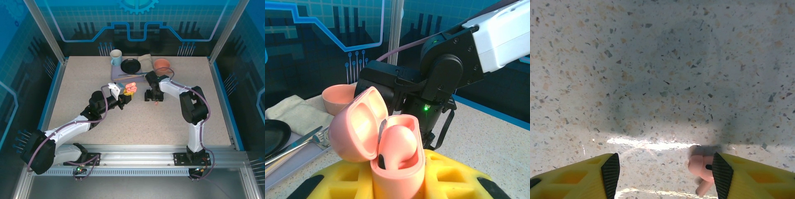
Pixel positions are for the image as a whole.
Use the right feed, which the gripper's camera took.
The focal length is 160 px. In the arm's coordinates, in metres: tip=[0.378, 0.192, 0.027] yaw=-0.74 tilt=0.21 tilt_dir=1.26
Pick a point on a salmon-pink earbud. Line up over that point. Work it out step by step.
Salmon-pink earbud: at (700, 166)
Spot straight below the gripper: (667, 146)
Gap right in the image ≈ 0.022 m
Gap up in the image ≈ -0.007 m
Image right, in the arm's axes = (cos(yaw), sin(yaw)) = (cos(-0.74), sin(-0.74)) = (0.738, -0.674)
Image up, in the arm's axes = (-sin(yaw), cos(yaw)) = (0.674, 0.738)
Move = gap right × image right + gap up × image up = 0.022 × (0.738, -0.674) + (-0.007) × (0.674, 0.738) = (0.012, -0.020) m
New position = tip + move = (0.378, 0.192) + (0.012, -0.020) = (0.390, 0.172) m
Length of the move = √(0.012² + (-0.020)²) = 0.023 m
Already lined up (within 0.02 m)? 0.023 ≥ 0.02, so no
